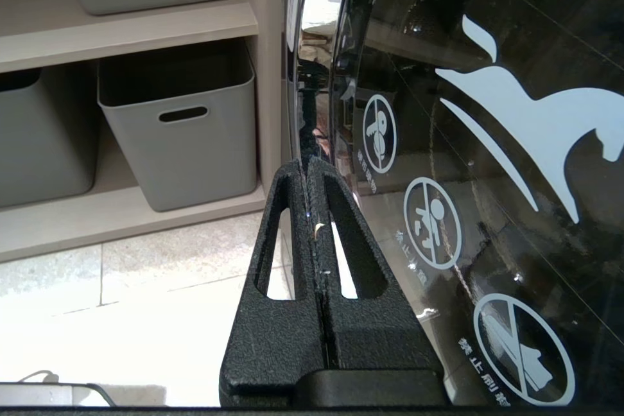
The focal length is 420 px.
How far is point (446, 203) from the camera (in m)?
0.220
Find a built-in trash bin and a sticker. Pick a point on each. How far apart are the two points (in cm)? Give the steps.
Built-in trash bin: pixel (176, 102), depth ~ 66.4 cm
Sticker: pixel (431, 214), depth ~ 23.3 cm
Gap in the image plane ~ 28.2 cm
Depth gap = 66.4 - 23.3 = 43.1 cm
Total distance = sqrt(gap in the image plane**2 + depth gap**2) = sqrt(28.2**2 + 43.1**2) = 51.5 cm
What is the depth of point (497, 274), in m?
0.195
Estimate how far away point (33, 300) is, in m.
0.804
